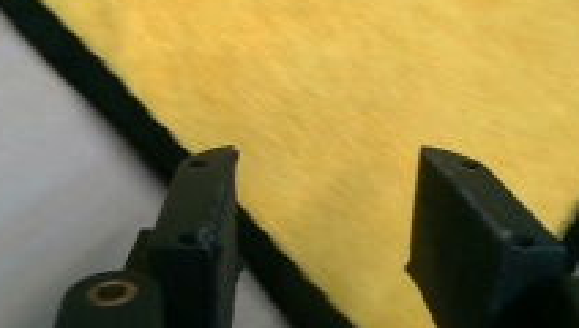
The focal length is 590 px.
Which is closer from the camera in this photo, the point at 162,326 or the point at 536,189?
the point at 162,326

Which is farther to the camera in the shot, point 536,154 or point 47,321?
point 536,154

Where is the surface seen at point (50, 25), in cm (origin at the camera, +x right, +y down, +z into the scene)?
(-6.7, -3.8, 16.3)

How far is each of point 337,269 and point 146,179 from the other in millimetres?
54

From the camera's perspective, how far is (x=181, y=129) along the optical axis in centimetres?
15.8

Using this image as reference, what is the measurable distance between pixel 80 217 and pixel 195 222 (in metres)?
0.074

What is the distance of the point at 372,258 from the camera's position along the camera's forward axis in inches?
6.10

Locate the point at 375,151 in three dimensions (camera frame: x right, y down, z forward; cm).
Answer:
(2.4, -0.4, 17.0)

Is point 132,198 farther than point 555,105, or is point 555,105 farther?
point 555,105

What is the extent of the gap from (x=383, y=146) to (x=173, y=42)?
2.66 inches

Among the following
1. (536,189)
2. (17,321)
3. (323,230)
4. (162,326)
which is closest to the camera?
(162,326)

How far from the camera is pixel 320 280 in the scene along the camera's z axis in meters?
0.149

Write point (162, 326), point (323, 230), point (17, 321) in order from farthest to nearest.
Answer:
point (323, 230) > point (17, 321) > point (162, 326)

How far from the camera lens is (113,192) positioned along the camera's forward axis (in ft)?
0.478

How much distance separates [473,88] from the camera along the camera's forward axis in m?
0.190

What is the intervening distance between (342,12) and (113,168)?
3.54 inches

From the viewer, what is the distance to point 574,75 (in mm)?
204

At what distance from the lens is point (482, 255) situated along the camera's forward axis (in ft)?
0.259

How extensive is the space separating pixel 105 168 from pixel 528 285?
0.350 feet

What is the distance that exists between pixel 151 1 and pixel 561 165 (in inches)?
5.28

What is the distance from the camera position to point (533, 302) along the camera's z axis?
0.075 metres

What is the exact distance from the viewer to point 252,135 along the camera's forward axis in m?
0.163

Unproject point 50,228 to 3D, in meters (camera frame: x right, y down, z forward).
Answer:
(-0.056, 0.015, 0.138)
